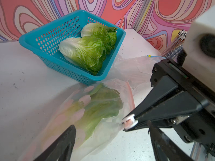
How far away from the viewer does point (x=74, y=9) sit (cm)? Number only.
46.1
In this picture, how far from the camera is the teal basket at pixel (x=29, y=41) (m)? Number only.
0.278
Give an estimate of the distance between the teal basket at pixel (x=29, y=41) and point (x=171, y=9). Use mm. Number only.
798
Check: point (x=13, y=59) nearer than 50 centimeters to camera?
Yes.
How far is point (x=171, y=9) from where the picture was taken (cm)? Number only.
57.2
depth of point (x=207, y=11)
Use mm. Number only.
59
